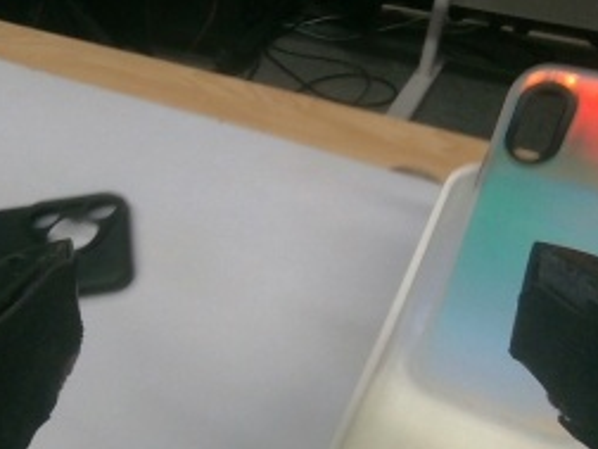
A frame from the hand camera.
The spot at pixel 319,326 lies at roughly 27.5 centimeters from the camera.
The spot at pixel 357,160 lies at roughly 41.5 centimeters from the camera.
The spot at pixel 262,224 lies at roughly 32.8 centimeters from the camera.
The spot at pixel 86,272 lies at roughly 27.7 centimeters from the camera.
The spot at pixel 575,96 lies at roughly 19.7 centimeters from the camera.
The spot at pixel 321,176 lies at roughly 36.6 centimeters from the camera.
